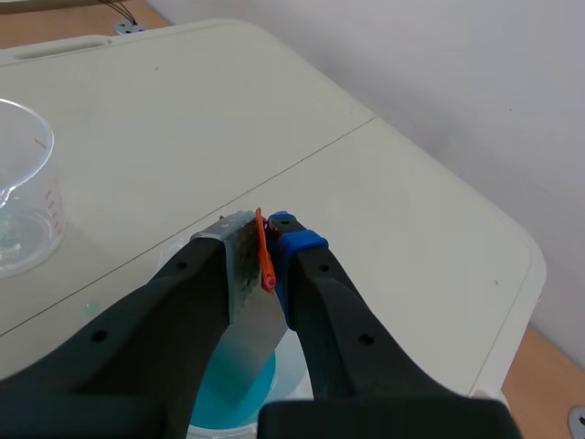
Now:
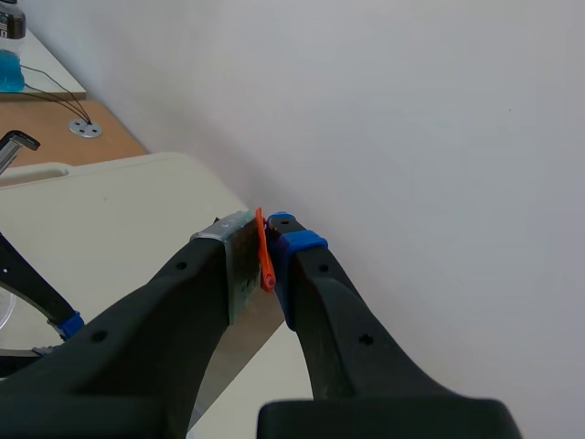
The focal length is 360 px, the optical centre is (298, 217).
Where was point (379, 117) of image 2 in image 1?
out of view
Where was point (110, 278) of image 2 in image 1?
[172, 149]
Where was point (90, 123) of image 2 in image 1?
[135, 24]
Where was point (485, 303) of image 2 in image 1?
out of view
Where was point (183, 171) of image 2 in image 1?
[241, 37]
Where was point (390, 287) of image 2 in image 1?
[507, 162]
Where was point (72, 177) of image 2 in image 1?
[115, 46]
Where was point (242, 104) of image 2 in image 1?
out of view
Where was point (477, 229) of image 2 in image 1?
out of view
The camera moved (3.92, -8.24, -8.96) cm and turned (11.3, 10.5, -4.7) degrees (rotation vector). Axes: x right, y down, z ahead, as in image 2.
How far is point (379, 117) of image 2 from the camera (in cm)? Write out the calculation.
Match in image 1: out of view, so can't triangulate
Depth: about 59.4 cm
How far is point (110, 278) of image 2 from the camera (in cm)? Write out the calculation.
Match in image 1: (172, 149)
Lens distortion: small
With the camera's turn undone = (172, 149) rotated by (-11.3, -10.5, 4.7) degrees = (99, 205)
Parallax in y = 205 - 278 = -73 px
Pixels from centre = 205 - 217 = -12 px
Depth = (focal length * move down - pixels from centre * move ahead) / parallax = (360 * (-8.24) - (-12) * (-8.96)) / (-73) = (-2966.4 - 107.52) / (-73) = -3073.92 / (-73) = 42.1 cm
